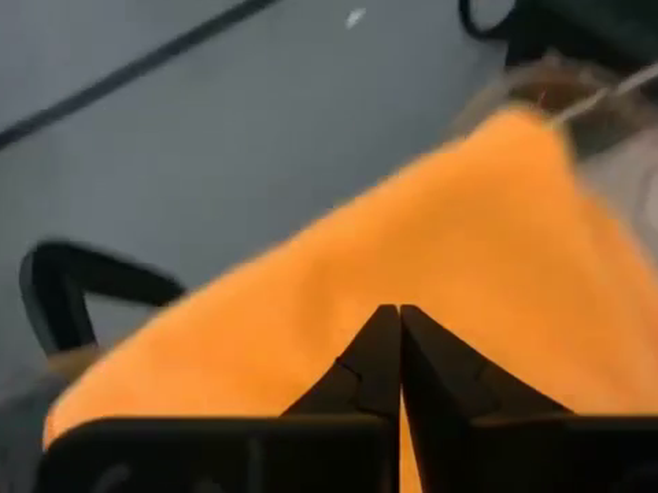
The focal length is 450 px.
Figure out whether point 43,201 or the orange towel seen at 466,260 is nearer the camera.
The orange towel seen at 466,260

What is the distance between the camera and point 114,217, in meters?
1.307 m

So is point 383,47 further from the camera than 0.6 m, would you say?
Yes

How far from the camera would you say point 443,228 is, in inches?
5.4 in

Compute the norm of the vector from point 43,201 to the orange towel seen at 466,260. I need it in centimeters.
156.5 cm

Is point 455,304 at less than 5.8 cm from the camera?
No

